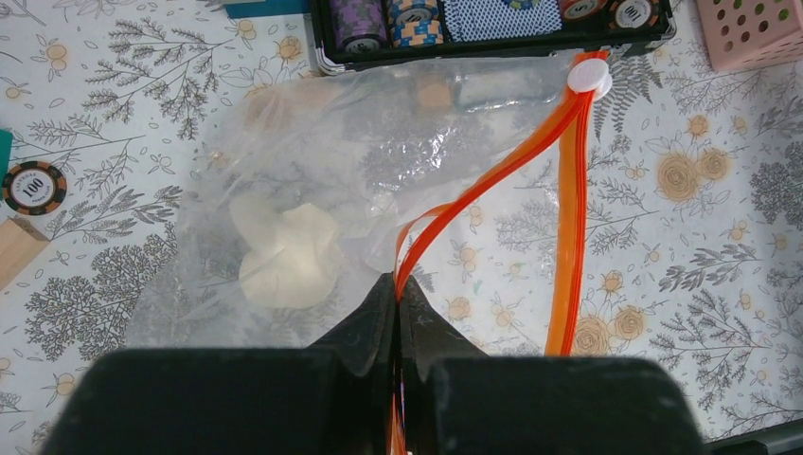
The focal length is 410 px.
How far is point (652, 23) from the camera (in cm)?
34.5
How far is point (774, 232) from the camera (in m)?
0.380
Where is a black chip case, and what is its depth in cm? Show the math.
Position in the image: (492, 49)
Edges: (314, 36), (670, 36)
Span in pixels = 670 - 314 = 356 px
Physical span ~ 29.1 cm
Depth = focal length * physical span / span in pixels = 410 * 29.1 / 356 = 33.5 cm
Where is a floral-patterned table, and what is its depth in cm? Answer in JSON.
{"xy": [682, 237], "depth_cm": 36.6}
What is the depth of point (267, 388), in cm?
3.2
